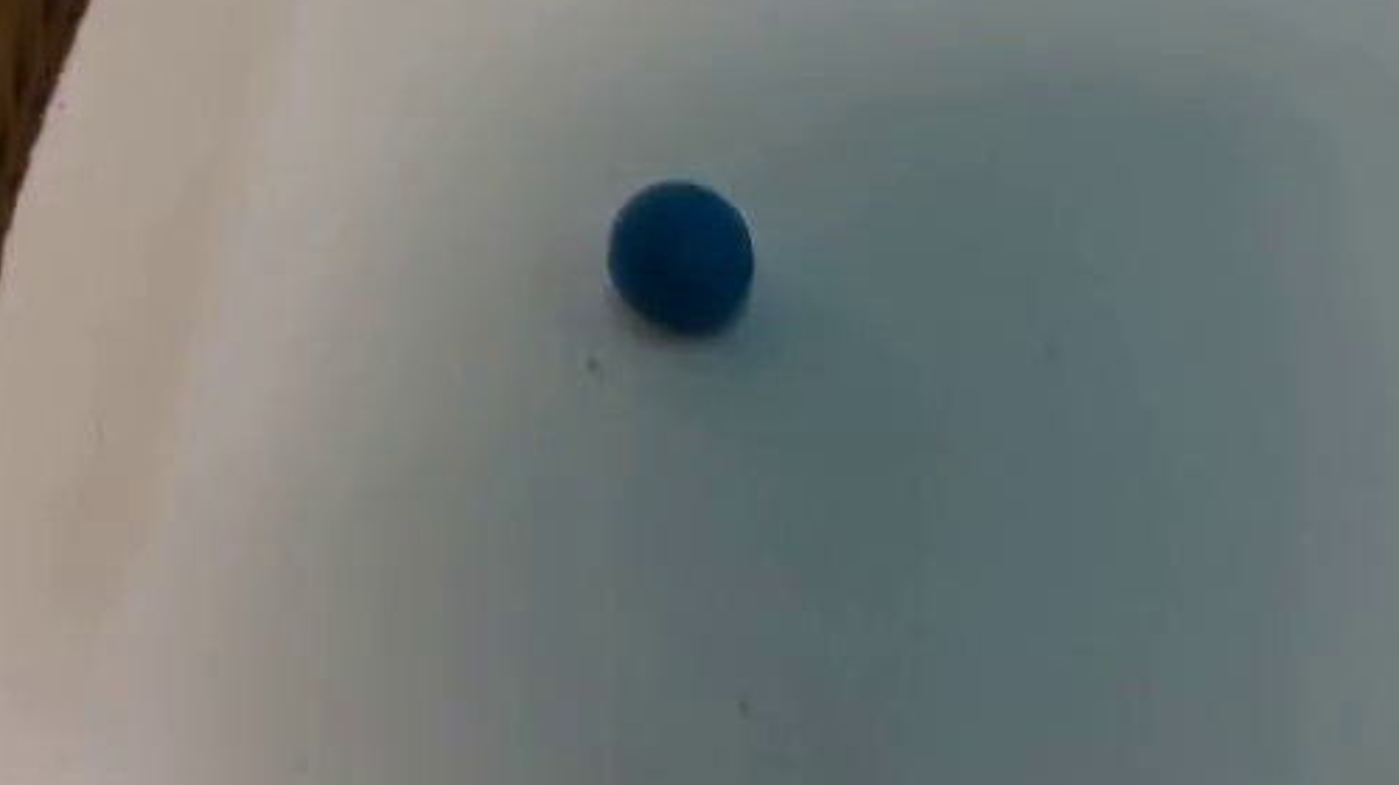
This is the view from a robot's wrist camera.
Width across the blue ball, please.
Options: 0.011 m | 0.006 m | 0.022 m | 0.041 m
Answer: 0.041 m
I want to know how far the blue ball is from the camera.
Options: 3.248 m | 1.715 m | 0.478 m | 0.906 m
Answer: 0.478 m
